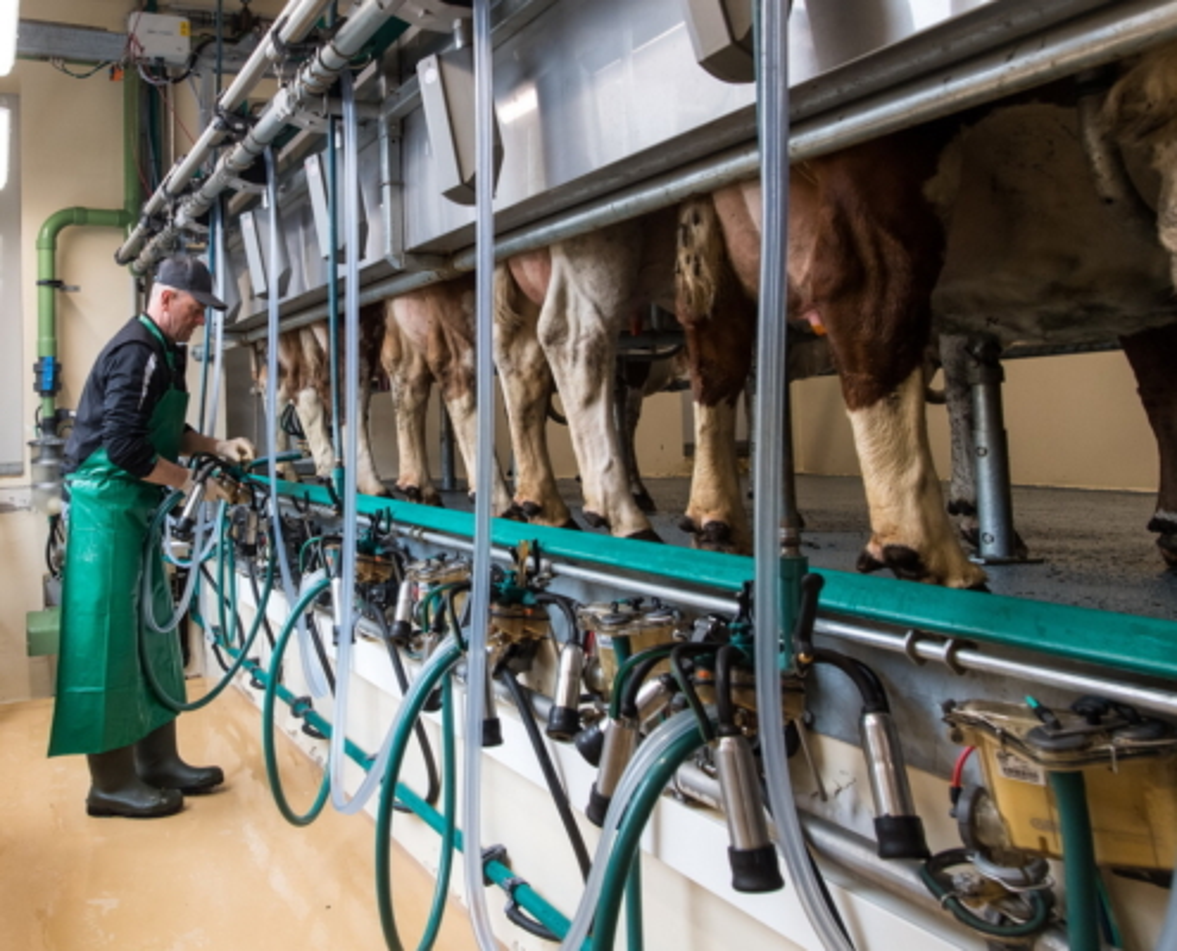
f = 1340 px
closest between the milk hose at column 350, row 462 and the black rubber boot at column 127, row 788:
the milk hose
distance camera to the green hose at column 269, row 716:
3385 mm
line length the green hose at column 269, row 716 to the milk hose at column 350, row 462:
909 mm
